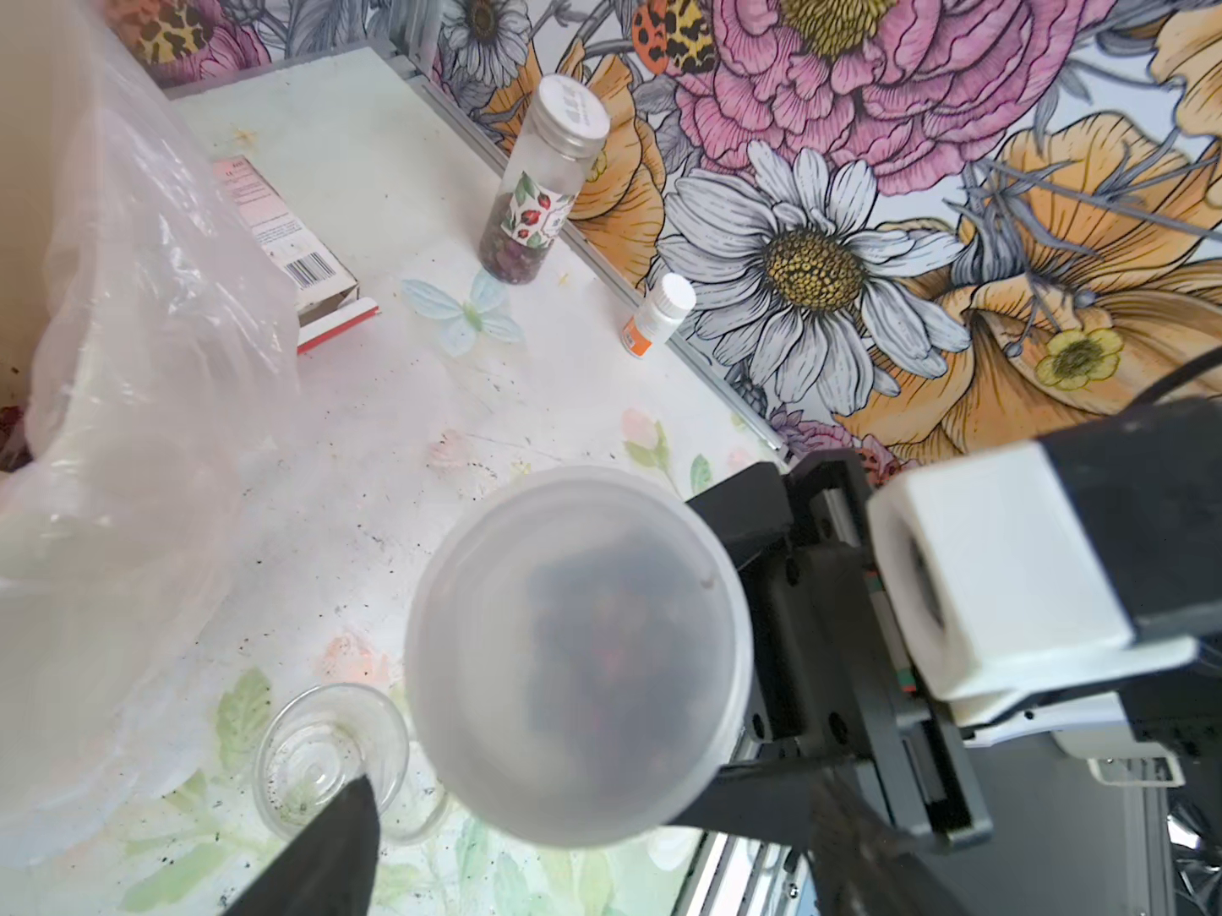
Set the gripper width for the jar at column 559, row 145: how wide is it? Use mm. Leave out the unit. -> 64
